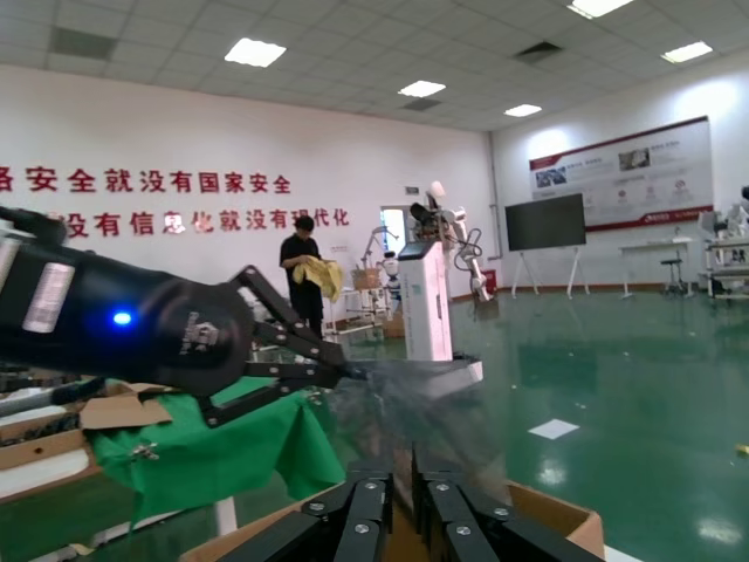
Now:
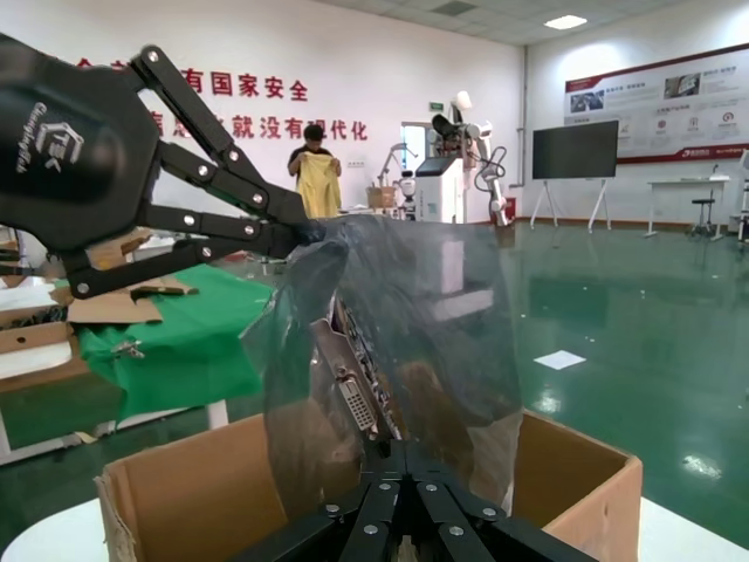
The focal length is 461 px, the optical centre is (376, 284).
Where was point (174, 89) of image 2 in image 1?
[262, 288]
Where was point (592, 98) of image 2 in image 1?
[555, 174]
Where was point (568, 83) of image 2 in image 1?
[531, 162]
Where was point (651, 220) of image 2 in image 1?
[626, 282]
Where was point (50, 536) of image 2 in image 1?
out of view
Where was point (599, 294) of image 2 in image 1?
[586, 358]
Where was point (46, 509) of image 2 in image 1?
out of view
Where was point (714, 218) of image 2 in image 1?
[684, 276]
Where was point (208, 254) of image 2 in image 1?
[286, 391]
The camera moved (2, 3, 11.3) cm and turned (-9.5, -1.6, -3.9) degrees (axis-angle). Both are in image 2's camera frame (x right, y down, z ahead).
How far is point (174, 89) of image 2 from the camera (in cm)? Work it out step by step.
Match in image 1: (262, 288)
Lens distortion: small
Without the rotation = (262, 288) rotated by (9.5, 1.6, 3.9) degrees = (277, 204)
Disparity in y = 204 - 89 = 115 px
Pixels from centre = 204 - 284 = -80 px
Depth = (focal length * move down - pixels from centre * move ahead) / disparity = (461 * 3 - (-80) * 11.3) / 115 = (1383 - (-904)) / 115 = 2287 / 115 = 19.9 cm
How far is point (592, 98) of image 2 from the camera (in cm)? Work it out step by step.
Match in image 1: (555, 174)
Lens distortion: small
Without the rotation = (555, 174) rotated by (9.5, 1.6, 3.9) degrees = (590, 101)
Disparity in y = 101 - 98 = 3 px, too small to triangulate
Depth by eye: about 633.6 cm
